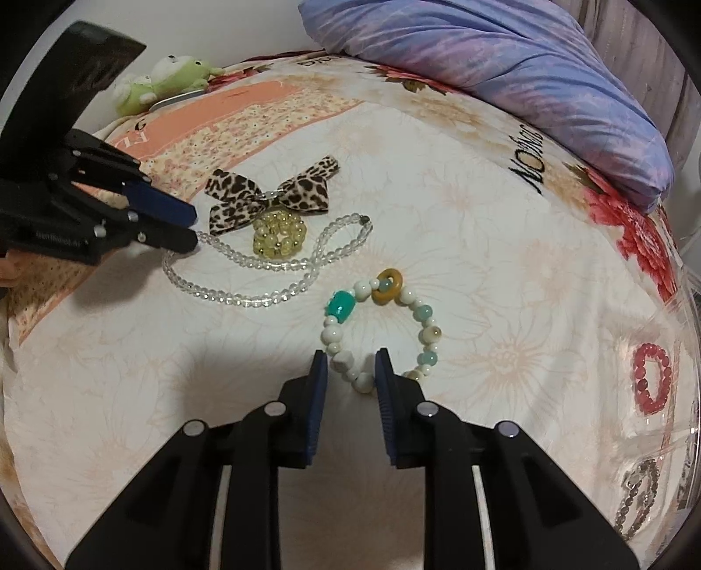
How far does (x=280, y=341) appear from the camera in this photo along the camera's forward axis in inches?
5.13

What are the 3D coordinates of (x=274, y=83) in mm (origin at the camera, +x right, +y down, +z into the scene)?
(-116, -318, 305)

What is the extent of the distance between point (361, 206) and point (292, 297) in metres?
0.081

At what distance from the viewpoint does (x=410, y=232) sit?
167 mm

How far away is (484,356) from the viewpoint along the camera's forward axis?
0.126 metres

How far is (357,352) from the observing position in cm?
12.9

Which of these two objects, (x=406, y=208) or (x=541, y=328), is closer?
(x=541, y=328)

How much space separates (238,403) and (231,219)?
4.77 inches

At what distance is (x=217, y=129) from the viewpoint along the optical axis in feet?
0.765

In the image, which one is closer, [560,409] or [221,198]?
[560,409]

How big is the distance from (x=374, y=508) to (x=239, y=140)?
30.3cm

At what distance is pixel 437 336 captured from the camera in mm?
133

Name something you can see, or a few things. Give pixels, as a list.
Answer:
- chunky stone-bead bracelet [340,307]

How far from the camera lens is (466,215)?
17.5 cm

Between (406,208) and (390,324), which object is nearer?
(390,324)

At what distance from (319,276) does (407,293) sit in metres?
0.050

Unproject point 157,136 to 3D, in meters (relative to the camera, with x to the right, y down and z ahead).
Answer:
(-0.227, -0.183, 0.213)

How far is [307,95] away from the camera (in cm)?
27.1
